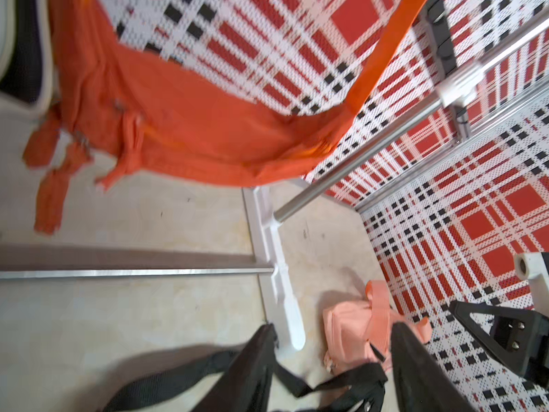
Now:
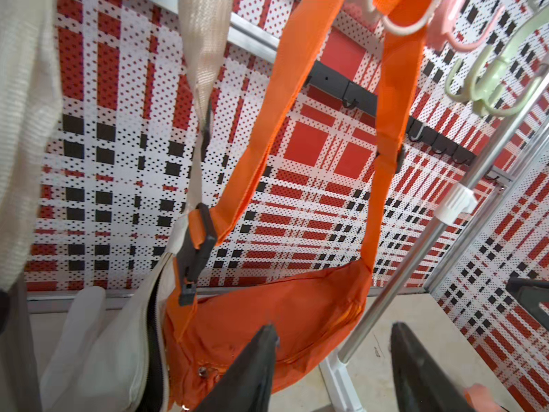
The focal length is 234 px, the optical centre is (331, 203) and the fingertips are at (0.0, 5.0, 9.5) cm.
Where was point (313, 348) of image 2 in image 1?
[269, 162]
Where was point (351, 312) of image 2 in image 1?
[318, 150]
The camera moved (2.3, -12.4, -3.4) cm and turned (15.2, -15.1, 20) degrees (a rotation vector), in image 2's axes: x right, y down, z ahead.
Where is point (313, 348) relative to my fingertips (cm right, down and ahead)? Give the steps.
Match in image 1: (269, 162)
Lens distortion: small, but non-square pixels can throw off triangulation
Depth ≈ 27.7 cm
Right of the camera ≈ -2.1 cm
Down from the camera ≈ 16.1 cm
From the fingertips = (right, down, depth) - fingertips = (-2.1, 16.1, 27.7) - (0.0, 5.0, 9.5) = (-2.1, 11.1, 18.2) cm
Between the fingers? no
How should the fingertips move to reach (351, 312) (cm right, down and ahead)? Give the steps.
Match in image 1: (318, 150)
Lens distortion: small, but non-square pixels can throw off triangulation
Depth ≈ 30.7 cm
Right of the camera ≈ 2.6 cm
Down from the camera ≈ 13.4 cm
From the fingertips = (right, down, depth) - fingertips = (2.6, 13.4, 30.7) - (0.0, 5.0, 9.5) = (2.6, 8.4, 21.2) cm
Between the fingers? no
